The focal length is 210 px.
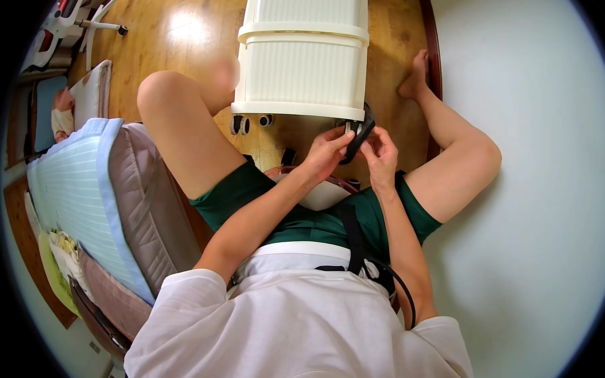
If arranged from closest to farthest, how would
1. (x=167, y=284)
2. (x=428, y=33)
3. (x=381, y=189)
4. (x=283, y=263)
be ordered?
1. (x=167, y=284)
2. (x=283, y=263)
3. (x=381, y=189)
4. (x=428, y=33)

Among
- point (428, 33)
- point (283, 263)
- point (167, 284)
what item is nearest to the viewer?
point (167, 284)

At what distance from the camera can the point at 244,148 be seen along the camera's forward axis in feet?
2.49

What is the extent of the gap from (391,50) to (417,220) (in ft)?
2.11

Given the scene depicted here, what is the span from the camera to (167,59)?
24.47 inches

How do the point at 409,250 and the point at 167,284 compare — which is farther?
the point at 409,250

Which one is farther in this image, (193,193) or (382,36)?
(382,36)

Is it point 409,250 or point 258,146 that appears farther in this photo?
point 258,146

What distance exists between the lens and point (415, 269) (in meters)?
0.33

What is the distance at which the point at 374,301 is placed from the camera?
24.9cm

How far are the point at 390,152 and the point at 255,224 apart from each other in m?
0.29

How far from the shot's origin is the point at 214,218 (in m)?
0.38

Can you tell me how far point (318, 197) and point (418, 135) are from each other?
51.0 centimetres

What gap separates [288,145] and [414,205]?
0.50 meters

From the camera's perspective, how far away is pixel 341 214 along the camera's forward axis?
43.7 cm

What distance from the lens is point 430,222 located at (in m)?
0.36

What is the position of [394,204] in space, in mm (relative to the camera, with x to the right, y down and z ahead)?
(176, 31, 363)

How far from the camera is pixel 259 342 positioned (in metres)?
0.17

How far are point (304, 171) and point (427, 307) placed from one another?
35.2cm

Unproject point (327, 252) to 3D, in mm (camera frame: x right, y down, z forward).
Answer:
(41, 109, 334)

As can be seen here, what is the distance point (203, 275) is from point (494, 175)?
55.7cm

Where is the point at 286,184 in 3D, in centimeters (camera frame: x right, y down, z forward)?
(-2.9, -0.9, 38.1)

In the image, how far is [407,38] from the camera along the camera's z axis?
55.9cm
